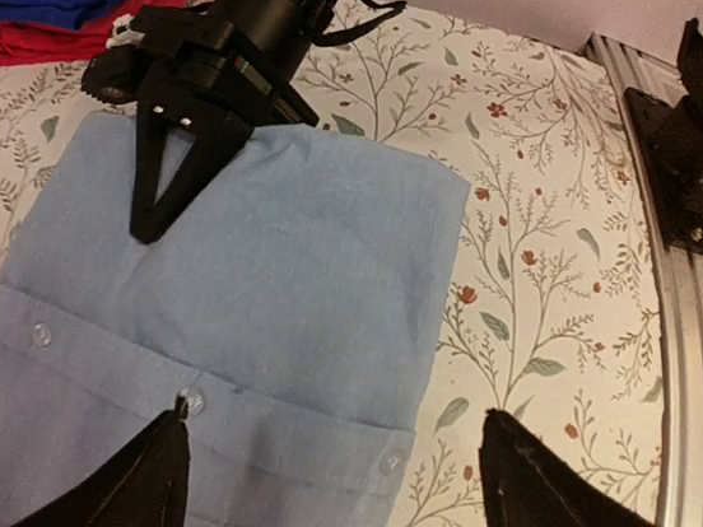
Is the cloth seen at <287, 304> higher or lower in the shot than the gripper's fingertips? Higher
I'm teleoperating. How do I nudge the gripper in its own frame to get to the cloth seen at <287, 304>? Left by 0.020 m, then down by 0.023 m, then forward by 0.082 m
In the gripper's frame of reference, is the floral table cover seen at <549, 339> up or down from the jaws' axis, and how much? Down by 0.086 m
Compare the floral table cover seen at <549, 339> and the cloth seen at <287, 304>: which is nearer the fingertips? The cloth
